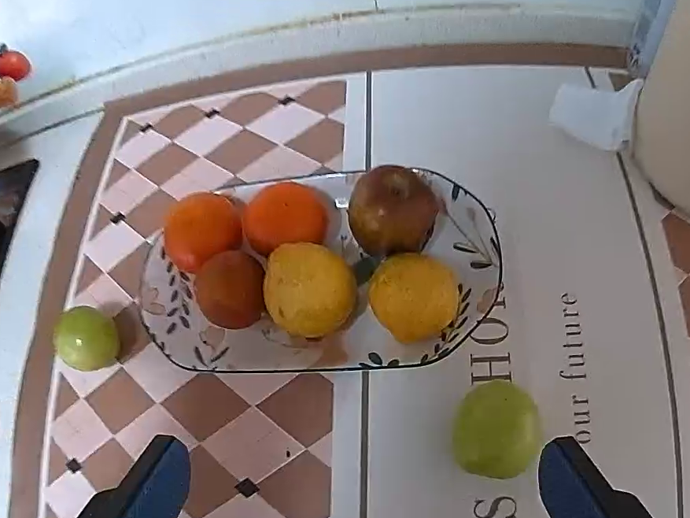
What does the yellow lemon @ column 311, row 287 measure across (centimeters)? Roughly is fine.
6
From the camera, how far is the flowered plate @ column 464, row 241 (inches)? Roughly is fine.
14
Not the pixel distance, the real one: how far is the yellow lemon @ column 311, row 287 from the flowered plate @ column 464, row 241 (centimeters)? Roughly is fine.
12
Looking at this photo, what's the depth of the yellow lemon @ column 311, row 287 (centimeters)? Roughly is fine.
30
